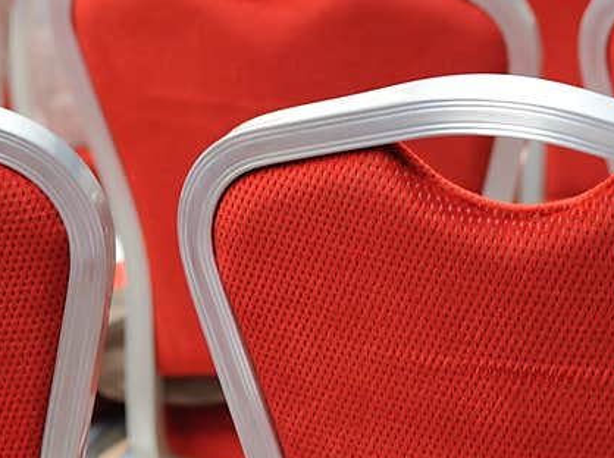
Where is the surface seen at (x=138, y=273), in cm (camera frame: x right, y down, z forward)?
(-17, 5, 183)

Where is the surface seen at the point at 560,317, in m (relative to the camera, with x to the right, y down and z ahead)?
(0.16, 0.06, 1.13)

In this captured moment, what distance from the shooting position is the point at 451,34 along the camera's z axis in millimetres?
1649

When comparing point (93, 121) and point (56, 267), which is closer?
point (56, 267)

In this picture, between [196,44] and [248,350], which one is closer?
[248,350]

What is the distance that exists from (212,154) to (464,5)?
576 millimetres

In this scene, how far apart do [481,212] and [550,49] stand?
1.35 meters

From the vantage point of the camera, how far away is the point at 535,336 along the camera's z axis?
3.75ft

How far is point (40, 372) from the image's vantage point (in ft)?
3.96

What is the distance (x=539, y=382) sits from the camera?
1166 millimetres

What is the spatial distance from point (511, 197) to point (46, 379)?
0.60 m

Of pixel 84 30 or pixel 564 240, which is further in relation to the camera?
pixel 84 30

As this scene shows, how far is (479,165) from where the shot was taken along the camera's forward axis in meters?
1.71

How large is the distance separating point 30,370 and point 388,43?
578 millimetres

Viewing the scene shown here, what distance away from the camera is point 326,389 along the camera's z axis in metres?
1.22

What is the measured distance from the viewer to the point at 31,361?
1.20 m

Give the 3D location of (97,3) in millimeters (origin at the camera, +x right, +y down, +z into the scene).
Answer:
(-195, -210, 1651)

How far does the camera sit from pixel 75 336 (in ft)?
3.90

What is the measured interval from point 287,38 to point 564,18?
0.81 meters

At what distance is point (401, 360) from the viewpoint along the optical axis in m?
1.18

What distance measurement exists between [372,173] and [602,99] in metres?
0.15
